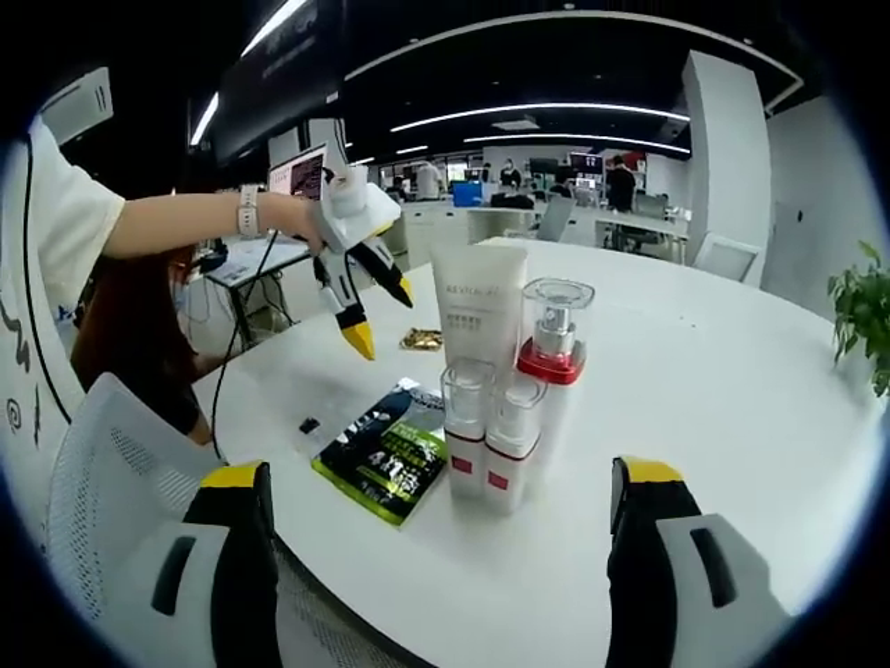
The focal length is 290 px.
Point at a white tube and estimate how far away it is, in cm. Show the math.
Pixel: (480, 279)
Edges: (472, 356), (479, 245)
Size in the image = √((479 − 472)² + (356 − 245)²) = 111 px
Physical size ≈ 6.8 cm
Distance from the camera = focal length × physical size / size in the image = 290 × 6.8 / 111 = 17.8 cm
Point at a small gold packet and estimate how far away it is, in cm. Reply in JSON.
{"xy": [419, 340], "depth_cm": 45.3}
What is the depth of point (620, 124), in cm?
333.0
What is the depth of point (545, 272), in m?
0.722
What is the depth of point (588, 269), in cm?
73.3
